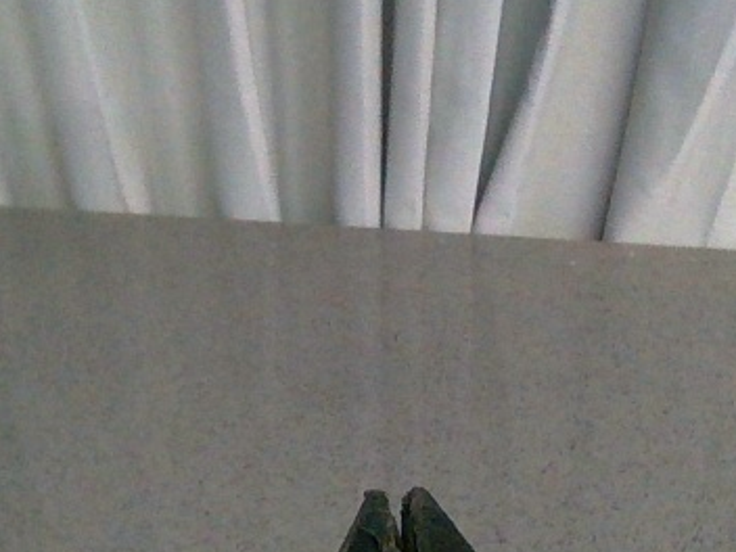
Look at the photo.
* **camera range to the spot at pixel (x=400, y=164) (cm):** 64.9
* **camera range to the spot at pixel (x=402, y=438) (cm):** 45.9
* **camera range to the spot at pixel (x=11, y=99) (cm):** 70.5
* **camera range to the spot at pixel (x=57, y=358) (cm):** 52.9
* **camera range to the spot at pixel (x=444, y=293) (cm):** 59.4
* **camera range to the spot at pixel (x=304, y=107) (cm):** 66.4
